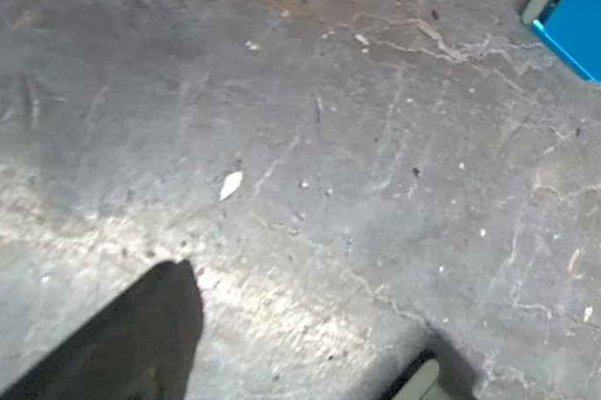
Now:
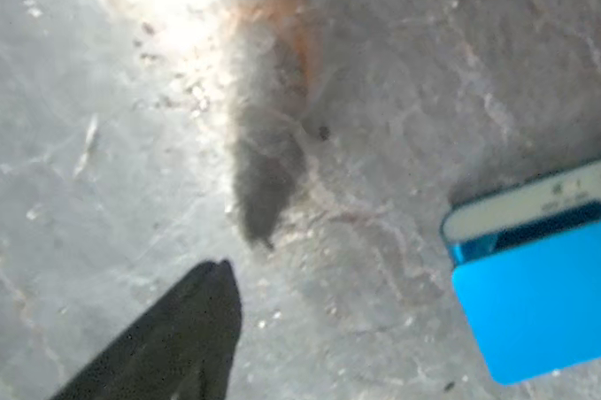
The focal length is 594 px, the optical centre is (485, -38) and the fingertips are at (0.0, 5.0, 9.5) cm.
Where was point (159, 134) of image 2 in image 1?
[352, 77]
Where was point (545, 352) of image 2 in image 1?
out of view
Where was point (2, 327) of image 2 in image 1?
[321, 279]
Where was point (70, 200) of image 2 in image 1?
[322, 157]
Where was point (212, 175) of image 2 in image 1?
[391, 84]
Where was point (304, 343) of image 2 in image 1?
[489, 161]
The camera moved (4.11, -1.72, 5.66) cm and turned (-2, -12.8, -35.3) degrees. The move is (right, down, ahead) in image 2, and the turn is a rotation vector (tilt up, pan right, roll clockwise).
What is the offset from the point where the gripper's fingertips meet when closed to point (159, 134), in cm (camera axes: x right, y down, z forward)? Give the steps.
In image 1: (352, 77)
Lens distortion: small
Without the rotation = (352, 77) rotated by (2, 12.8, 35.3) degrees = (445, -2)
Disparity in x = 445 - 159 = 286 px
Pixels from centre = 445 - 485 = -40 px
Depth = (focal length · move right - pixels from centre · move ahead) / disparity = (594 · 4.11 - (-40) · 5.66) / 286 = (2441.34 - (-226.4)) / 286 = 2667.74 / 286 = 9.3 cm
Right of the camera ≈ -5.1 cm
Down from the camera ≈ 2.5 cm
Offset = (right, down, depth) - fingertips = (-5.1, 2.5, 9.3) - (0.0, 5.0, 9.5) = (-5.1, -2.5, -0.2) cm
If I closed now, would that point be between the fingertips? no
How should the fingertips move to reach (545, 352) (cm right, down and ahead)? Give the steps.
In image 1: out of view, so can't triangulate
Estimated depth ≈ 10.0 cm
Right of the camera ≈ 1.0 cm
Down from the camera ≈ 6.1 cm
Offset = (right, down, depth) - fingertips = (1.0, 6.1, 10.0) - (0.0, 5.0, 9.5) = (1.0, 1.1, 0.5) cm
If I closed now, would that point be between the fingertips? maybe
